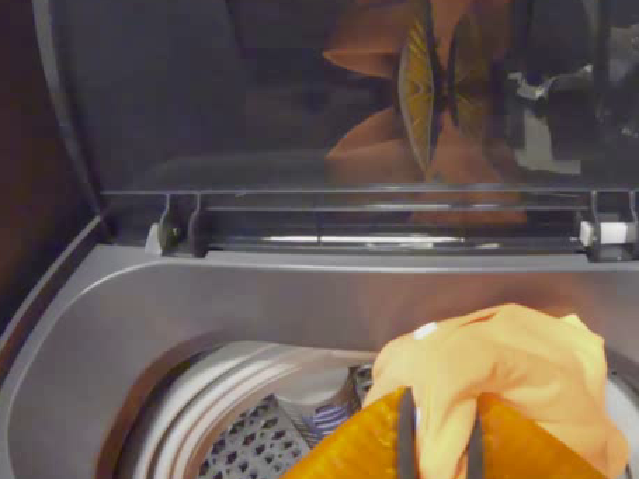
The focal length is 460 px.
**Question:** Work out how far the lid hinge at <614, 236> is from the grey top-loading washing machine at <99, 346>.
**Answer:** 27.9 centimeters.

**Question:** What distance separates the grey top-loading washing machine at <99, 346> from the camera?
**Answer:** 23.7 centimeters.

**Question:** Depth reading at the lid hinge at <614, 236>?
**Answer:** 17.9 centimeters.

**Question:** What's the depth to the surface at <375, 308>?
**Answer:** 22.1 centimeters.

**Question:** Check whether the distance from the camera to the surface at <534, 270> exceeds 30 centimeters. Answer yes or no.
**Answer:** No.

**Question:** What's the camera depth reading for the surface at <101, 10>?
**Answer:** 19.5 centimeters.

**Question:** Distance of the surface at <226, 304> from the lens?
**Answer:** 24.7 centimeters.

